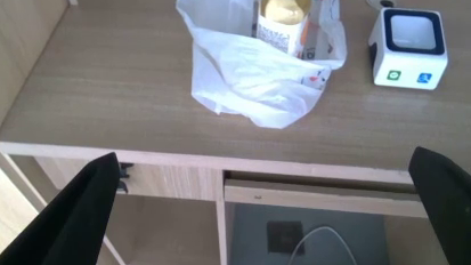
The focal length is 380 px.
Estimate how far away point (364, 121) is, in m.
0.550
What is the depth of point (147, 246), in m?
1.073
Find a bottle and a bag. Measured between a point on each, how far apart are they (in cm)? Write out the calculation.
Bottle: pixel (282, 27), depth ~ 48.0 cm
Bag: pixel (262, 85), depth ~ 49.6 cm
Offset across the image ~ 7.2 cm
Depth offset = 49.6 - 48.0 = 1.6 cm
Distance = sqrt(offset across the image**2 + depth offset**2) = sqrt(7.2**2 + 1.6**2) = 7.4 cm
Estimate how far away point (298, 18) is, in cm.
47.4
